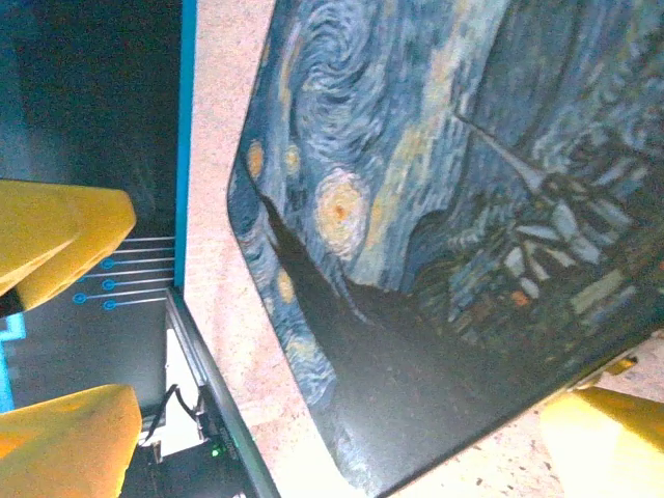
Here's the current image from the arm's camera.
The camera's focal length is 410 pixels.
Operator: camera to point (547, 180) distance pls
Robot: About 6.0 cm
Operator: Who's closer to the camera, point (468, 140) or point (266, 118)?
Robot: Point (468, 140)
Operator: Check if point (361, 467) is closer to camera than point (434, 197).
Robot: No
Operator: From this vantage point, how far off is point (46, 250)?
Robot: About 11.8 cm
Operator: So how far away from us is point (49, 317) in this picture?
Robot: About 59.3 cm
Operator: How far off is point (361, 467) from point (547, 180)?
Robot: About 8.3 cm
